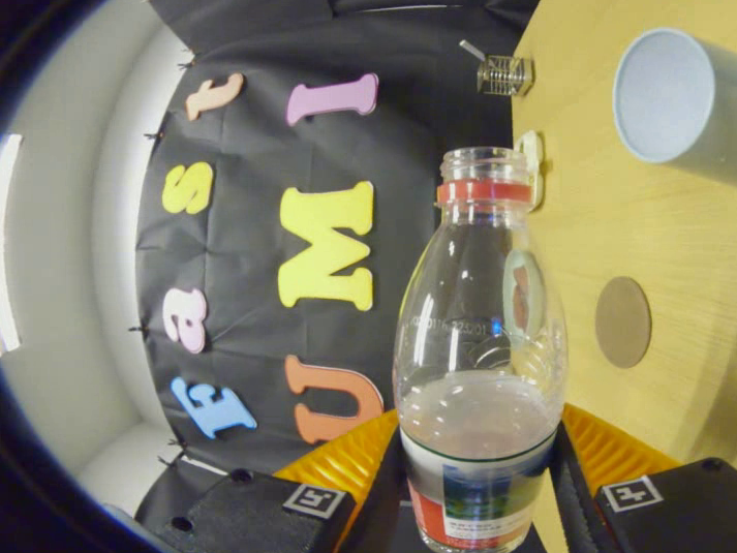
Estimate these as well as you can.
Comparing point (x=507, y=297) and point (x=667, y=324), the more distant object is point (x=667, y=324).
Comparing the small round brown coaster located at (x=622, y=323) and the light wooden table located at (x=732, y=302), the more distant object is the small round brown coaster.
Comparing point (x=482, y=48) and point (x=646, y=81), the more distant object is point (x=482, y=48).
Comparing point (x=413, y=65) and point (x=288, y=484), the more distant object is point (x=413, y=65).
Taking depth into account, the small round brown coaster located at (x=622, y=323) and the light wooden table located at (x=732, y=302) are 153 mm apart.
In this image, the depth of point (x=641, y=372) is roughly 231 mm.
